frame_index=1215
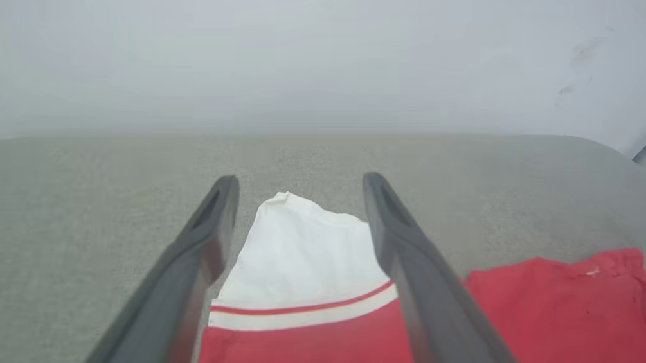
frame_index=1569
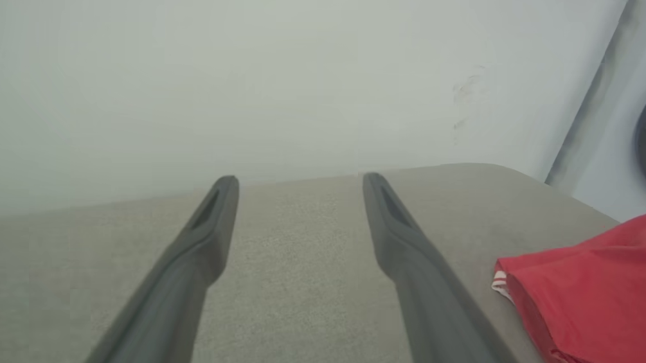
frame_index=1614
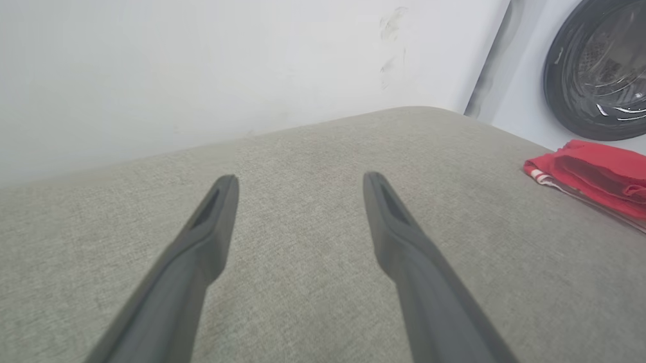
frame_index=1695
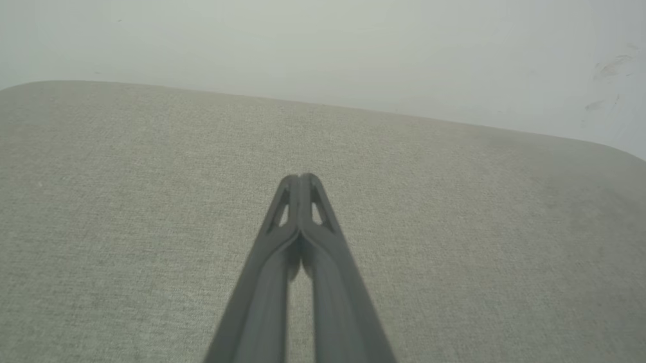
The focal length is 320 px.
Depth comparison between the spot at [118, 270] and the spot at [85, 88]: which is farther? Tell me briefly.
the spot at [85, 88]
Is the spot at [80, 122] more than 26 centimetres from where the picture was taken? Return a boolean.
true
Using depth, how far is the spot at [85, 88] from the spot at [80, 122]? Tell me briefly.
roughly 12 centimetres
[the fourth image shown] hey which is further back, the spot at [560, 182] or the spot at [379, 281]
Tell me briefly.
The spot at [560, 182], by depth.
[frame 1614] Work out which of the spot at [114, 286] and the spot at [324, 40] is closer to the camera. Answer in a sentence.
The closer one is the spot at [114, 286].
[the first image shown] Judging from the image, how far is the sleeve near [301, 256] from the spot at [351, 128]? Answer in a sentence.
I get 43 centimetres.
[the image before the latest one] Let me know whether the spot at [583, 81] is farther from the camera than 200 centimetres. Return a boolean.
false
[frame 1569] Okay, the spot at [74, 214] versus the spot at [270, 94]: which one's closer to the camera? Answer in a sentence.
I'd say the spot at [74, 214].
